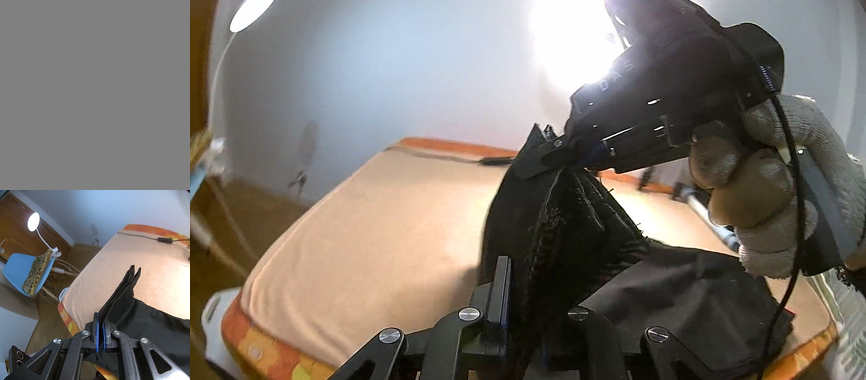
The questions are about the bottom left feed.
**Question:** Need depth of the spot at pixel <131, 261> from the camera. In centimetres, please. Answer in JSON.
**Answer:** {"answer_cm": 30.0}

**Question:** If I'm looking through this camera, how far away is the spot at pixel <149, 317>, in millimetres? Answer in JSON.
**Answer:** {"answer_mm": 181}

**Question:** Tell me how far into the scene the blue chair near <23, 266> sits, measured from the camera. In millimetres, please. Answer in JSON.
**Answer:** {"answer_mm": 675}

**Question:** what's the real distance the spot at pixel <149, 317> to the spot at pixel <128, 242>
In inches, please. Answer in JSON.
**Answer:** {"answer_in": 12.8}

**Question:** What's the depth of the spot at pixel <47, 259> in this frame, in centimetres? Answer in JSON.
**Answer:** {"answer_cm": 57.4}

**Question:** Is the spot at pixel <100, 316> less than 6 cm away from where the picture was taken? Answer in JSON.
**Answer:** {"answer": false}

